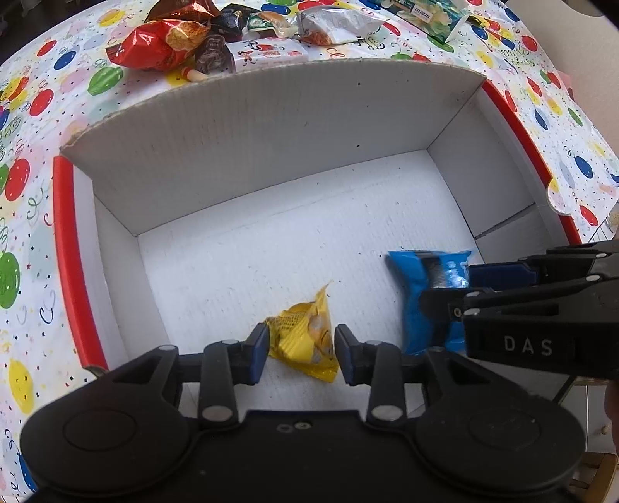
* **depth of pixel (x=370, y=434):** 5 cm
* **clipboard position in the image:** Not in the image
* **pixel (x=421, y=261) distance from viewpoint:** 19 cm
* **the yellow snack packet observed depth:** 14 cm
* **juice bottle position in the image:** No juice bottle in this image
